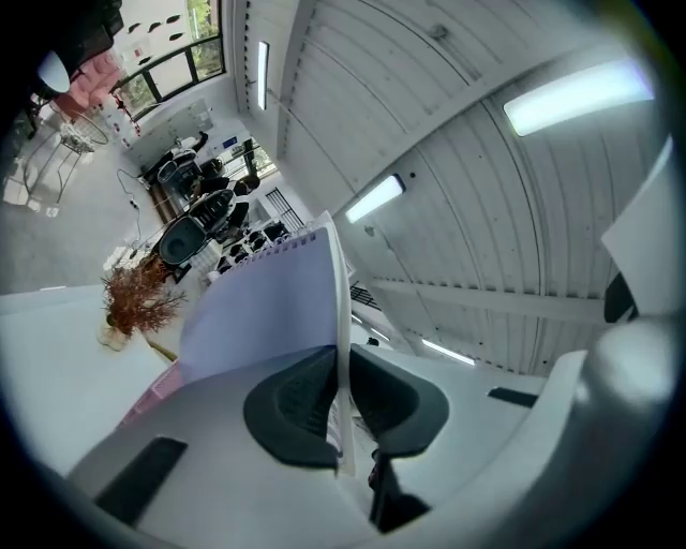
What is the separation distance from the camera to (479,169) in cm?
96.0

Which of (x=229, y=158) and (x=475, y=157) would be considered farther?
(x=229, y=158)

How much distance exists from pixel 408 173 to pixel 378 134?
1.742 ft

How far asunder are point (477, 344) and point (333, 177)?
394.4 centimetres

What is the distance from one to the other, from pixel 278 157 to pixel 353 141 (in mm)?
2304

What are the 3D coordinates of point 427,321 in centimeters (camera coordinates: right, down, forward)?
(192.8, 114.9, 330.8)

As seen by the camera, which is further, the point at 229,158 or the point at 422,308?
the point at 229,158

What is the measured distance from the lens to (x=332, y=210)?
9.889 feet

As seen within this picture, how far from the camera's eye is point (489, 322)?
182.2 centimetres

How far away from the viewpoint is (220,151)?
3.446 meters

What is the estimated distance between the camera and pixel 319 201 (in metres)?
3.483

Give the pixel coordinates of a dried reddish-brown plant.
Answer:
[136, 301]

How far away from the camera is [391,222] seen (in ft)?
7.440

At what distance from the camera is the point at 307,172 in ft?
9.909

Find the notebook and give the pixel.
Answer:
(264, 306)

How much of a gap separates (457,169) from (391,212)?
1075 millimetres

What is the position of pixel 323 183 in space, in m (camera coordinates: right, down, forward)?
(-0.349, -1.670, 2.913)

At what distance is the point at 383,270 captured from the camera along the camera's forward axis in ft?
11.249

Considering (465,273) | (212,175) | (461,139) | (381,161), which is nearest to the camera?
(461,139)
